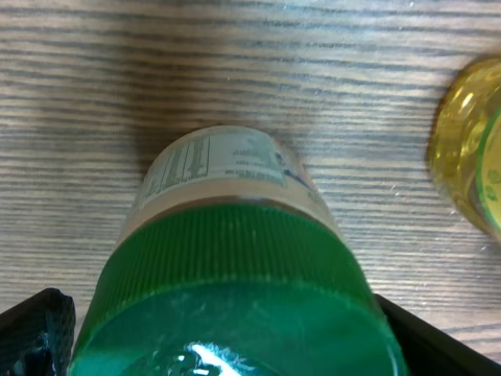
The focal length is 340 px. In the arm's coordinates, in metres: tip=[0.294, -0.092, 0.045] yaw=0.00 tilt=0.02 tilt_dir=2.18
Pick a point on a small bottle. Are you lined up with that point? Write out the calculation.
Small bottle: pixel (487, 139)
Going straight down, the gripper lands at: (211, 214)
Error right in the picture ≈ 0.085 m
Error up in the picture ≈ 0.041 m
Picture right, in the arm's axes = (cos(yaw), sin(yaw)) = (cos(0.00), sin(0.00)) = (1.000, 0.000)
Picture up, in the arm's axes = (-sin(yaw), cos(yaw)) = (0.000, 1.000)
Move = error right * picture right + error up * picture up = 0.085 * (1.000, 0.000) + 0.041 * (0.000, 1.000) = (0.085, 0.041) m
Goal = tip + move = (0.294, -0.092) + (0.085, 0.041) = (0.379, -0.051) m
Distance to move = sqrt(0.085^2 + 0.041^2) = 0.094 m
Lined up (within 0.02 m)? 0.094 >= 0.02, so no
